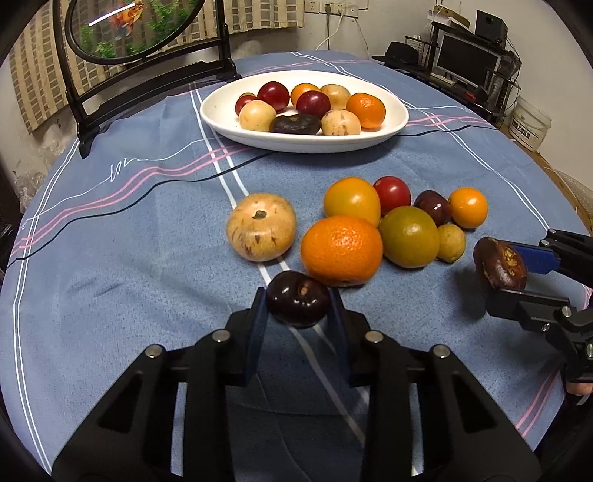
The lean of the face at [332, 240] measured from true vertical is 69°.
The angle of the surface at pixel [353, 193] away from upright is 73°.
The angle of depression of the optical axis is 54°.
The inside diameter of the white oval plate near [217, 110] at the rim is 24.4 cm.
